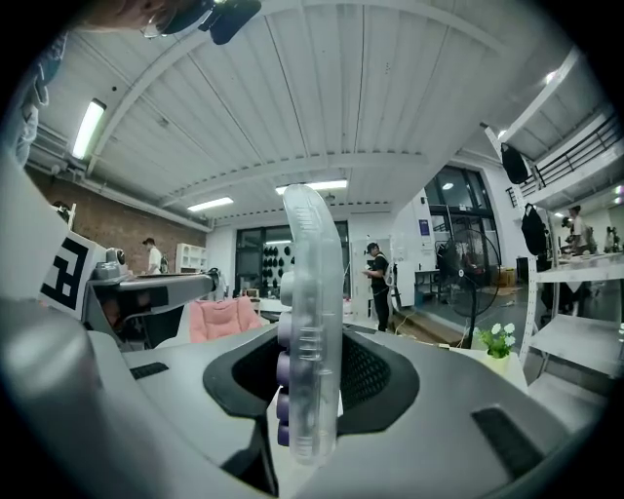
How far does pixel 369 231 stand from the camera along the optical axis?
374.6cm

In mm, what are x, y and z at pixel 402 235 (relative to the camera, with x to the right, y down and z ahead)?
(2260, -414, 3424)

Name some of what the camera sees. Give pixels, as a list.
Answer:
- calculator (313, 321)

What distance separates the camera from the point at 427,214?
3.542 meters

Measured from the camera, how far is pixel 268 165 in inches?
83.98

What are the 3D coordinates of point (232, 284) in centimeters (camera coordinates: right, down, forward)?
(-245.0, 98.5, 406.3)

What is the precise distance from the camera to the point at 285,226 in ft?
14.318

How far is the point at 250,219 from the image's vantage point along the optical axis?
165.67 inches

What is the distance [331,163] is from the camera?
1996 millimetres

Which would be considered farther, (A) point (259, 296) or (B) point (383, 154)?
(A) point (259, 296)

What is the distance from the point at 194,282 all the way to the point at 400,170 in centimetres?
313.5

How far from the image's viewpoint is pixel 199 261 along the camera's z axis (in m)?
3.797

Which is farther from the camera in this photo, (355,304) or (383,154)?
(355,304)

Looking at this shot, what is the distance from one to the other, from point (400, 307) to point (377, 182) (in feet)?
7.981

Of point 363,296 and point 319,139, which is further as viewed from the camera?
point 363,296

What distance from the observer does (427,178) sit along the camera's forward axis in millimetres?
2069

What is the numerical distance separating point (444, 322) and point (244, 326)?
2806mm

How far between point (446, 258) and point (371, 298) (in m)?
2.374
